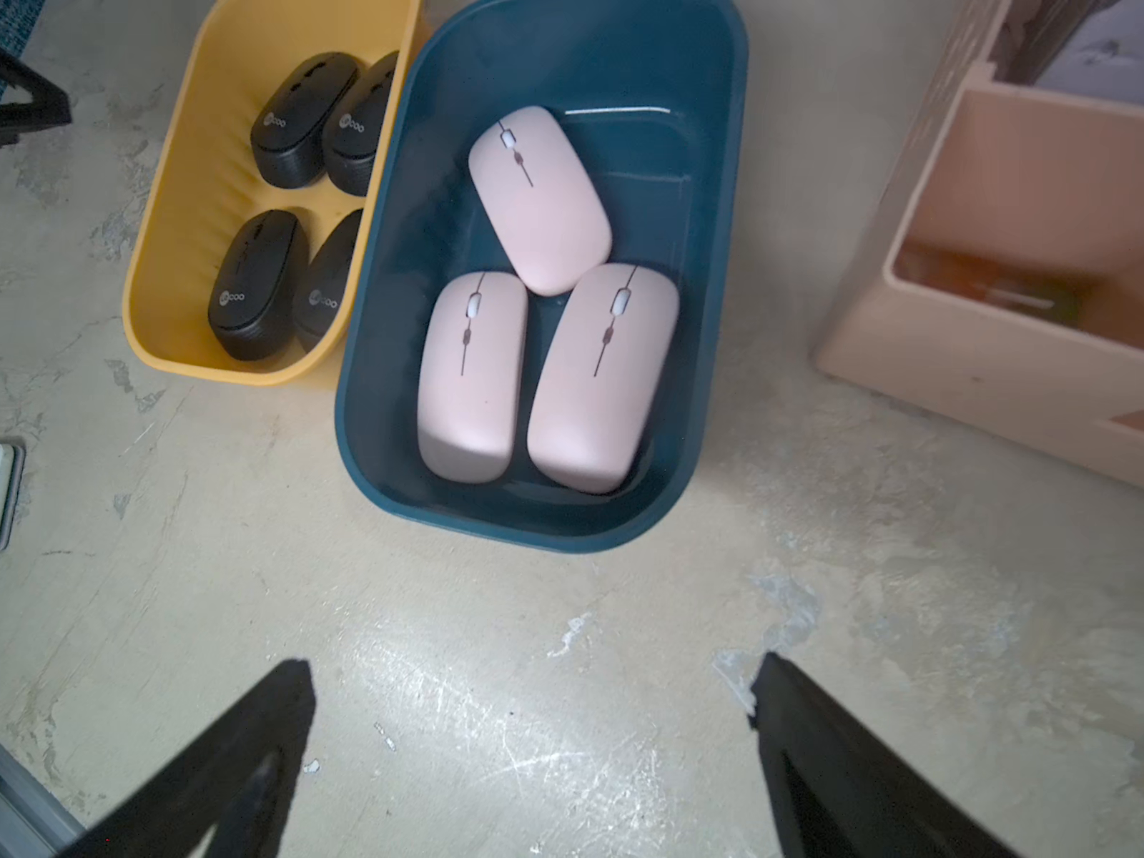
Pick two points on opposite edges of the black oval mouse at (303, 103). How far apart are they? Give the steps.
True span ≈ 9.3 cm
Opposite edges: (274, 185), (322, 53)
Span in the image = √((322 - 274)² + (185 - 53)²) = 140 px
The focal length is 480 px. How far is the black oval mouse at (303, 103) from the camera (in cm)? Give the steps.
Distance = focal length · true span / span in the image = 480 · 9.3 / 140 = 31.9 cm
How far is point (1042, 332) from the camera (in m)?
0.13
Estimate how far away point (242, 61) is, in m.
0.34
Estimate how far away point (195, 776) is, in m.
0.07
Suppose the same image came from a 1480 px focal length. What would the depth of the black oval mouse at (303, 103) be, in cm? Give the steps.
Distance = focal length · true span / span in the image = 1480 · 9.3 / 140 = 98.3 cm
